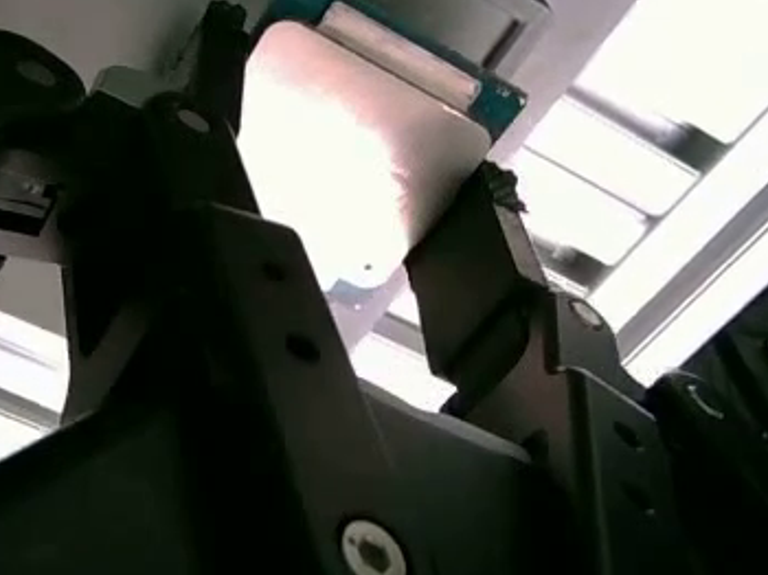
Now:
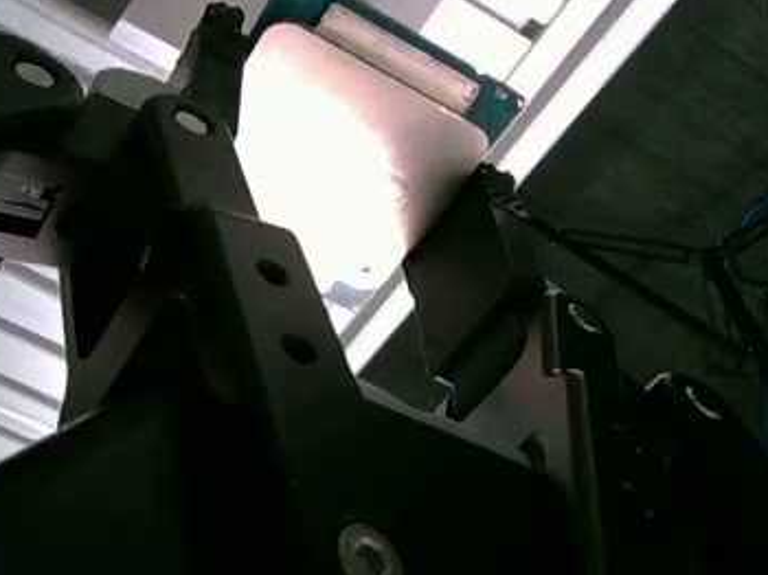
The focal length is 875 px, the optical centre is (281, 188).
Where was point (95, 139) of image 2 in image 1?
on the gripper
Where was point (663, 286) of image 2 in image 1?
hidden
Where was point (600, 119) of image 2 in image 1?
hidden
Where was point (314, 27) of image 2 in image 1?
moved
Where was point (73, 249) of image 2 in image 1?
on the gripper
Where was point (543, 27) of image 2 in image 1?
[605, 266]
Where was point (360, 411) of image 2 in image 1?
on the gripper
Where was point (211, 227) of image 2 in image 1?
on the gripper
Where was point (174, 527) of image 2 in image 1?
on the gripper
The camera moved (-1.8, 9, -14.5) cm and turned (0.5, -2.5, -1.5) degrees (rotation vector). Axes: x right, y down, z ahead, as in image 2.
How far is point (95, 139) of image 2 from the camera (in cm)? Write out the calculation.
Same point in image 1: it moves with the camera, so can't triangulate
Depth ≈ 10.6 cm
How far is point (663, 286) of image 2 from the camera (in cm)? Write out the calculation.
Same point in image 1: hidden, so can't triangulate
Depth ≈ 136.6 cm
